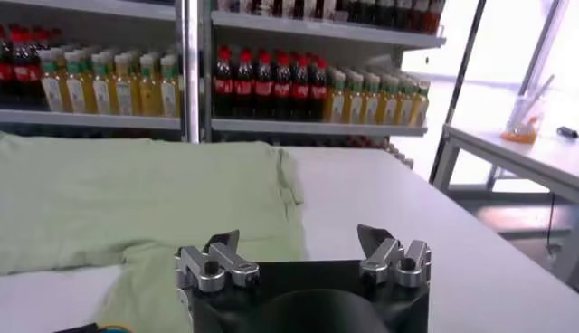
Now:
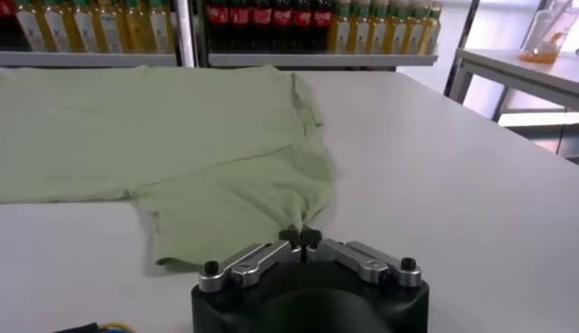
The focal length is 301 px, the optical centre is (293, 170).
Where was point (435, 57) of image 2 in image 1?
[425, 129]
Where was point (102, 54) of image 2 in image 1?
[113, 116]
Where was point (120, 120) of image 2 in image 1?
[114, 198]
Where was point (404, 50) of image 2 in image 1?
[396, 121]
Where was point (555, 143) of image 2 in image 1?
[548, 212]
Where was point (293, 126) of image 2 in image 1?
[274, 210]
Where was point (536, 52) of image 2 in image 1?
[516, 132]
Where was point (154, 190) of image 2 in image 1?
[132, 279]
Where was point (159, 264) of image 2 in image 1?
out of view
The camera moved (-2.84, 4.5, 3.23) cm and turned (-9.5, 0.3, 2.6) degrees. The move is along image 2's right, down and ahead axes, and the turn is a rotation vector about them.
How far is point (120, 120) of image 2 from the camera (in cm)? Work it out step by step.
Same point in image 1: (114, 198)
Lens distortion: small
Without the rotation = (114, 198) rotated by (9.5, -0.3, -2.6) degrees = (113, 156)
Shift in y = 156 − 120 = 36 px
Pixels from centre = 156 − 170 = -14 px
Depth = (focal length × move down − pixels from centre × move ahead) / shift = (301 × 4.5 − (-14) × 3.23) / 36 = (1354.5 − (-45.22)) / 36 = 1399.72 / 36 = 38.9 cm
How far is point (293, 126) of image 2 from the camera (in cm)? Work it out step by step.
Same point in image 1: (274, 210)
Lens distortion: small
Without the rotation = (274, 210) rotated by (9.5, -0.3, -2.6) degrees = (273, 161)
Shift in y = 161 − 126 = 35 px
Pixels from centre = 161 − 170 = -9 px
Depth = (focal length × move down − pixels from centre × move ahead) / shift = (301 × 4.5 − (-9) × 3.23) / 35 = (1354.5 − (-29.07)) / 35 = 1383.57 / 35 = 39.5 cm
